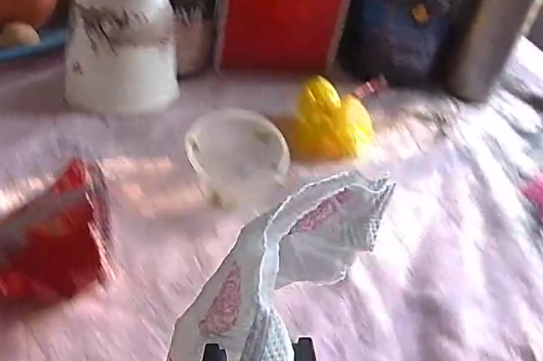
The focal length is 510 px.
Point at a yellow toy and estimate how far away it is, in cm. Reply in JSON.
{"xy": [330, 118], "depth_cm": 31.9}
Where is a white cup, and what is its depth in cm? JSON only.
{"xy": [117, 49], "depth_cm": 30.1}
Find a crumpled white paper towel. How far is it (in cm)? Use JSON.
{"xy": [259, 270], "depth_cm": 13.1}
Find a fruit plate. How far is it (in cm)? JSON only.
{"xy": [10, 49], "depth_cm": 34.9}
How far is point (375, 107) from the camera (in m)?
0.384
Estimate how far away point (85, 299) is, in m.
0.242
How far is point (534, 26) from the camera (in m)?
1.222
